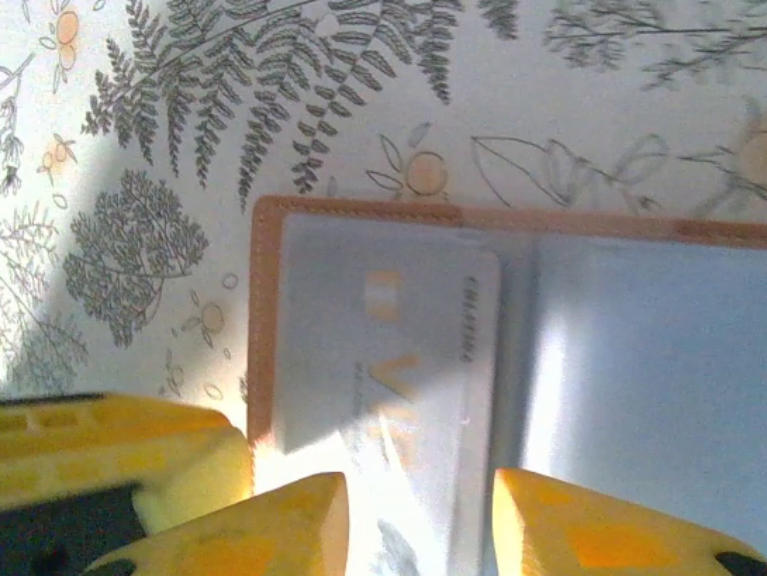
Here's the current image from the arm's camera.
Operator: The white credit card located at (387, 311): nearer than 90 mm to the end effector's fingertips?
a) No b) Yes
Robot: b) Yes
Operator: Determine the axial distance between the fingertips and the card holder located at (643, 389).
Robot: 13 mm
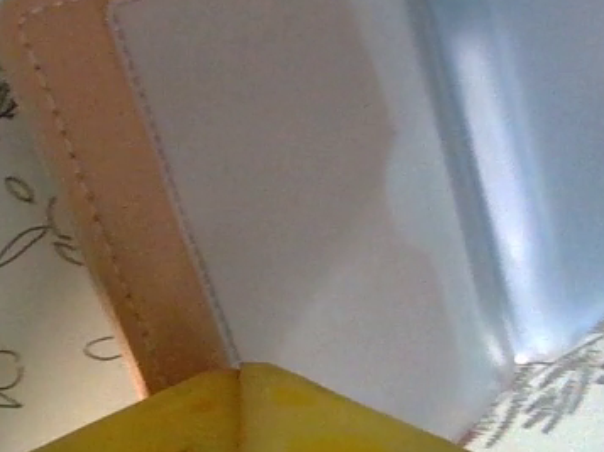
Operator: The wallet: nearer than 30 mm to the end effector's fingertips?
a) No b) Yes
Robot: a) No
